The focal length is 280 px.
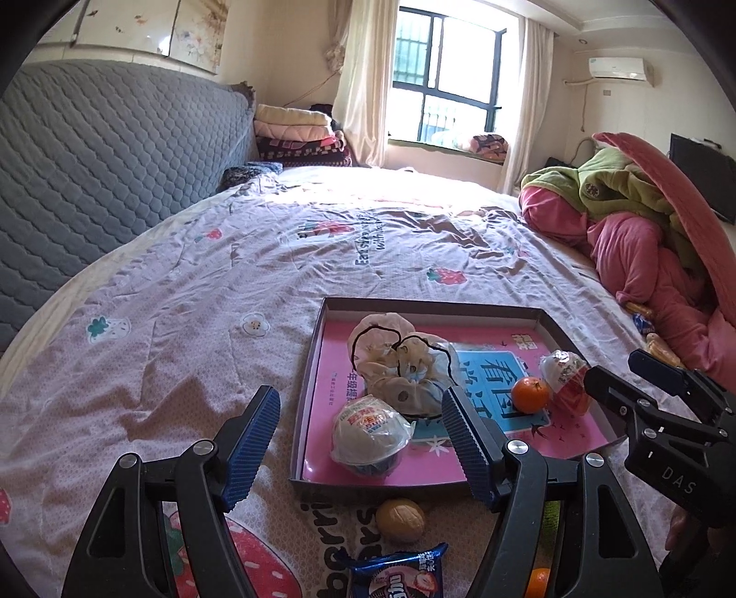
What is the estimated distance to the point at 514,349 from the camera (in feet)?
1.026

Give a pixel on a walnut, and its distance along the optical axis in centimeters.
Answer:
(400,520), 13.5 centimeters

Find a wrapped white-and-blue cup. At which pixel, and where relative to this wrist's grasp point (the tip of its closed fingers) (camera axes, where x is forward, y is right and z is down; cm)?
(370, 435), offset (1.9, 0.4, 3.3)

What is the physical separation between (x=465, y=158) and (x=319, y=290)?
2811mm

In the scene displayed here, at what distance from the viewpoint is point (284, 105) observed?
71.30 inches

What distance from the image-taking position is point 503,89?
2.311 metres

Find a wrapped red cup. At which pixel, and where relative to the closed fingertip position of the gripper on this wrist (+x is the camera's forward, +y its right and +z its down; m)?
(566, 380), offset (0.082, 0.191, 0.026)

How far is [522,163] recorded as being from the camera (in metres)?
2.284

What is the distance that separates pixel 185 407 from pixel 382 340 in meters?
0.189

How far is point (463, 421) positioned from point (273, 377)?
0.678 ft

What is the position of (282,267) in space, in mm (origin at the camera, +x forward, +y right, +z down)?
(425, -126, -74)

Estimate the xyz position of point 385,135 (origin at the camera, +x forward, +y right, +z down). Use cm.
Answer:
(222.2, 20.2, -164.9)

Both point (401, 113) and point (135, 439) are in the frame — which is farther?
point (401, 113)

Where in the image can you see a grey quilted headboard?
[92,161]

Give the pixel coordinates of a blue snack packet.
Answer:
(396, 575)

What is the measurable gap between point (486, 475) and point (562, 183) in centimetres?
112.1

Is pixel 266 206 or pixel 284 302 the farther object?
pixel 266 206

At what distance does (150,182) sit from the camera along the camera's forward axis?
58.9 cm

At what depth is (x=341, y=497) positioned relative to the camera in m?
0.156

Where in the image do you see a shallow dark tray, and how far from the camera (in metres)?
(433, 306), 0.343 metres

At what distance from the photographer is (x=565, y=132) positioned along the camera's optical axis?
2.142 m

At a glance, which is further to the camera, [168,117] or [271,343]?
[168,117]

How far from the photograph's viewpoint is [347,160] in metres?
1.714
